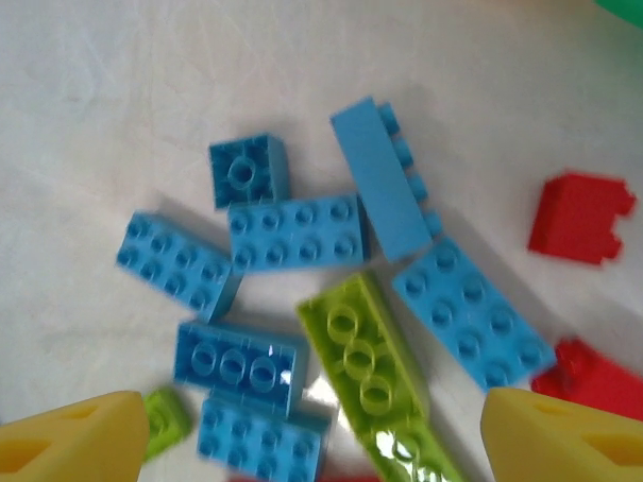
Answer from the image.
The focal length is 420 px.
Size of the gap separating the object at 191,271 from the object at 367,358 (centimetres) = 4
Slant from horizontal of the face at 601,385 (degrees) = 2
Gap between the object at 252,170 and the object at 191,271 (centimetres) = 2
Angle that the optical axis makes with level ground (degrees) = 74
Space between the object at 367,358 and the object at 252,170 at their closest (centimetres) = 5
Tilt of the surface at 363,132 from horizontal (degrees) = 1
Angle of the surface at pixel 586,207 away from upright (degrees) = 88
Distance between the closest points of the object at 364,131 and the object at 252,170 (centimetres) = 3
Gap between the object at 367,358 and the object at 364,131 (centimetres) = 1
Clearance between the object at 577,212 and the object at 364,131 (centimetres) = 4
